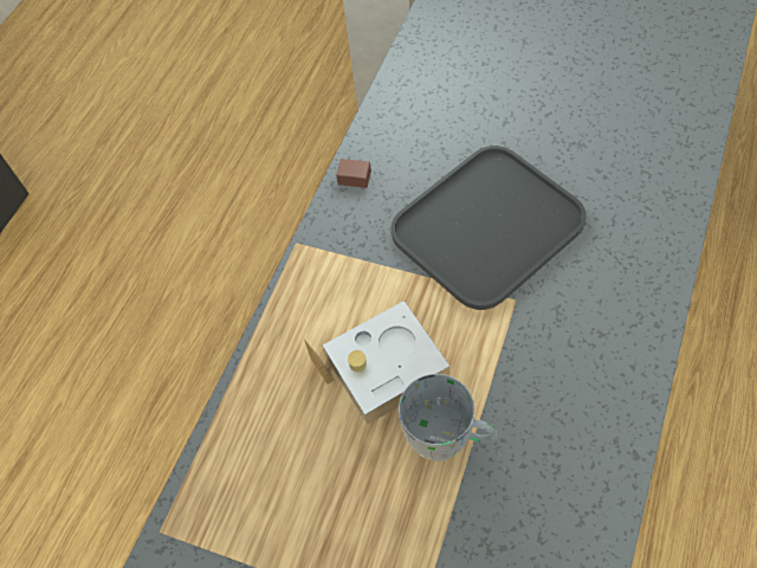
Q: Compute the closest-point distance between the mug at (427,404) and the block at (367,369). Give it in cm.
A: 1.3 centimeters
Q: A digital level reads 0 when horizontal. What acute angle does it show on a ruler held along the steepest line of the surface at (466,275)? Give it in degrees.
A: 0°
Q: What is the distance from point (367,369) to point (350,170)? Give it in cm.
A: 36.7 centimeters
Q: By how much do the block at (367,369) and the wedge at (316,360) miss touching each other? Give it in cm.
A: 0.6 centimeters
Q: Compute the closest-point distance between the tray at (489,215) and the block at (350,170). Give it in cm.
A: 8.1 centimeters
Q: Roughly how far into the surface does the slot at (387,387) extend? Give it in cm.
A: 0.4 centimeters
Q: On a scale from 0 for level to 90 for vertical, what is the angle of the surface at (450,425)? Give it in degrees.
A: 0°
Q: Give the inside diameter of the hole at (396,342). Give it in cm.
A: 5.3 centimeters
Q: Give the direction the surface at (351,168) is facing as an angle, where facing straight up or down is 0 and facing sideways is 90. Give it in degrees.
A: 0°
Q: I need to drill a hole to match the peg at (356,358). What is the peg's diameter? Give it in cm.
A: 2.5 centimeters
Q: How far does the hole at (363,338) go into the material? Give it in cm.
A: 1.1 centimeters
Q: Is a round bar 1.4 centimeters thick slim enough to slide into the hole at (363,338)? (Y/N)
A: Y
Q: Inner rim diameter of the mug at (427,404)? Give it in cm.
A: 9.6 centimeters
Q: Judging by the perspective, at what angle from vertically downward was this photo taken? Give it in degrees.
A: 31°
